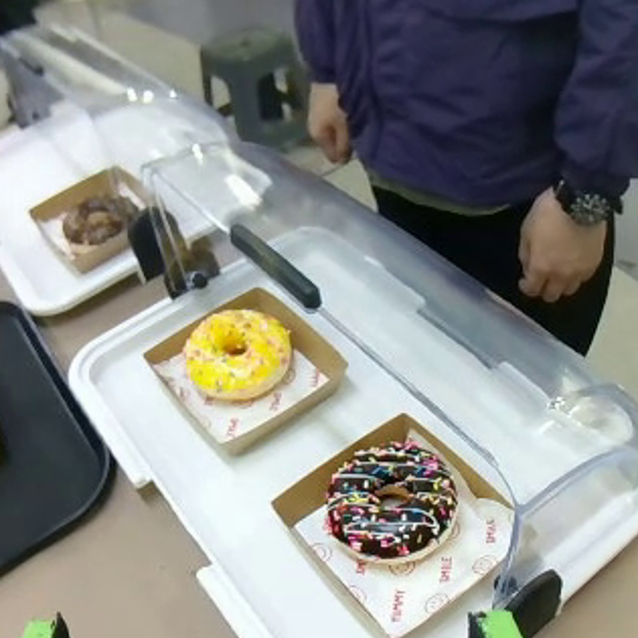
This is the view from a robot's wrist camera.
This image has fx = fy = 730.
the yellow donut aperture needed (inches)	3.7
